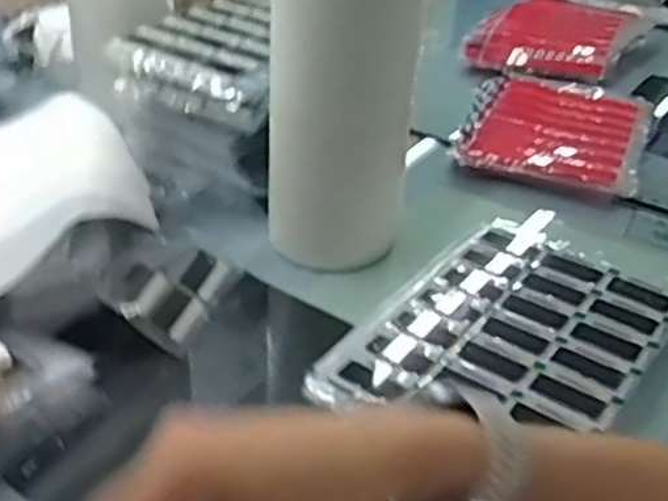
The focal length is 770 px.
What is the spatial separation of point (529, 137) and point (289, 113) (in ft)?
1.21

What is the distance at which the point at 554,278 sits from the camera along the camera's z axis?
29.58 inches

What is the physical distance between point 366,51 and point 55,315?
0.36 m

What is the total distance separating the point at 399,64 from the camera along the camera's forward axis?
0.71 m

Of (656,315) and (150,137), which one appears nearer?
(656,315)

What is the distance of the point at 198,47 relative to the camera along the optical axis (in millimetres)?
806

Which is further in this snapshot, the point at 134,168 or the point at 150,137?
the point at 150,137

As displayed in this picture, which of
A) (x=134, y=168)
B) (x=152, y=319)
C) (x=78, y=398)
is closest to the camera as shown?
(x=78, y=398)

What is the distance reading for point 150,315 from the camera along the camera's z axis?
660 millimetres

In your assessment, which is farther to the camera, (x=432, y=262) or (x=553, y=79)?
(x=553, y=79)

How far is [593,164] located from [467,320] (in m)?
0.36

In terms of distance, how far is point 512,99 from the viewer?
41.56 inches

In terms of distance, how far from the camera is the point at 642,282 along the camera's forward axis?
75.3cm

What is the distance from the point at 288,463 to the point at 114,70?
66.1cm

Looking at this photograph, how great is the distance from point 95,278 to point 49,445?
5.98 inches

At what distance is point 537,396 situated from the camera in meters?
0.61

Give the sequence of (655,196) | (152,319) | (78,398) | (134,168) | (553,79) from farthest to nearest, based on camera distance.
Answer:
(553,79) > (655,196) > (134,168) > (152,319) > (78,398)

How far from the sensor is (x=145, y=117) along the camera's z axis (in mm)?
842

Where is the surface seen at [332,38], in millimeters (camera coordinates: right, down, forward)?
(-3, -184, 688)

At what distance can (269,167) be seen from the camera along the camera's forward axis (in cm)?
77.3

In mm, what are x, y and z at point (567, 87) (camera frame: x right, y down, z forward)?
(316, -223, 1125)

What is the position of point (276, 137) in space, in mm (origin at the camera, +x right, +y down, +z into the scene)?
(-58, -110, 753)

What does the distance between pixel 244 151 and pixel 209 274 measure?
0.427ft
